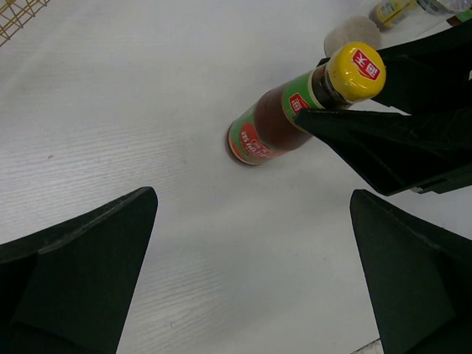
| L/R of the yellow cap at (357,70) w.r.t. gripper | right |
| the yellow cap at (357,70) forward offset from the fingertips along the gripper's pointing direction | 2.6 in |
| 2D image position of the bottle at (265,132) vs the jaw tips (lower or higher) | higher |
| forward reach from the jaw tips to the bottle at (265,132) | 3.7 in |
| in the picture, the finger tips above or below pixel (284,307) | above |
